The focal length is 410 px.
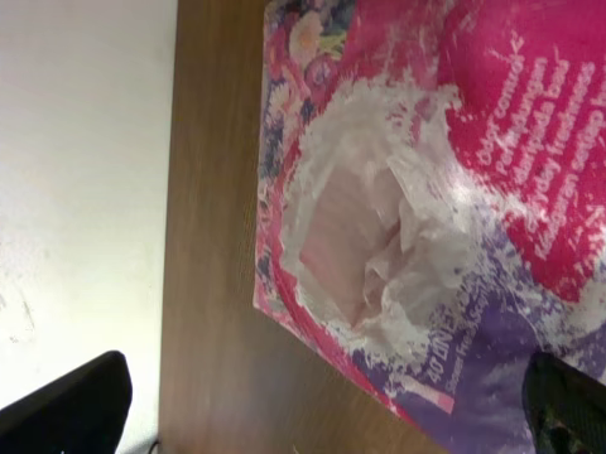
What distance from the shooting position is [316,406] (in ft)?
0.854

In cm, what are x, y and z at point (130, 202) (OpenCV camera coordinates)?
(-14.6, -2.1, 35.4)

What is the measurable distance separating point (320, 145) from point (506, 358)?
76 mm

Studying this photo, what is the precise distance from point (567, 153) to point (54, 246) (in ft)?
1.196

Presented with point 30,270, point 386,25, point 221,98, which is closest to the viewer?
point 386,25

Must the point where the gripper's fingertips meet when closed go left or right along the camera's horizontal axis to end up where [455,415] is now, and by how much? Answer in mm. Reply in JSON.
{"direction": "right", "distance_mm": 39}

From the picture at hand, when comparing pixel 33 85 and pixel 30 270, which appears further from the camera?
pixel 30 270

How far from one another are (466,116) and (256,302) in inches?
4.91

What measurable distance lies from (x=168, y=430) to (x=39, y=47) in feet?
1.467

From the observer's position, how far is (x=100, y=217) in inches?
13.67

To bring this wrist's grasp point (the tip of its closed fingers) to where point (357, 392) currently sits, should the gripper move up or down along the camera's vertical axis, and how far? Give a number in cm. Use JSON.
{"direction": "down", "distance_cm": 5.7}

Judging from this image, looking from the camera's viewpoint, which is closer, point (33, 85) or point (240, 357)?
point (33, 85)

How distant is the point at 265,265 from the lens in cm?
16.7

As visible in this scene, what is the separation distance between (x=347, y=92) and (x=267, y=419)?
0.275m

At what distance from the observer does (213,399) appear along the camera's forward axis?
1.257ft

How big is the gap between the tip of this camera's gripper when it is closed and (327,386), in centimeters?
16.3

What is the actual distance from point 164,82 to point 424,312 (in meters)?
0.294

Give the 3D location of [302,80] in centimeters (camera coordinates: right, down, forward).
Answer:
(0.0, -4.9, 13.6)

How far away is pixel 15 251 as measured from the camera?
326 millimetres

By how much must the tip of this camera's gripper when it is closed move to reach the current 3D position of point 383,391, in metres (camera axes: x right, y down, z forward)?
(0.022, 0.019, 0.037)

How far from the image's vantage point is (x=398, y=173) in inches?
4.10

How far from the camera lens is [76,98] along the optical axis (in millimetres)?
293

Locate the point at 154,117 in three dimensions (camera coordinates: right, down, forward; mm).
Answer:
(-119, -88, 334)

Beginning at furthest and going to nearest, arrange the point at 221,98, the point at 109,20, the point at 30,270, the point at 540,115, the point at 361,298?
the point at 30,270 → the point at 109,20 → the point at 221,98 → the point at 361,298 → the point at 540,115

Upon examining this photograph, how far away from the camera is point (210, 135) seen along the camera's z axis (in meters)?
0.280

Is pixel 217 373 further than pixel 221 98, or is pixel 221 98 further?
pixel 217 373

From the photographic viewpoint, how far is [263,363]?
298mm
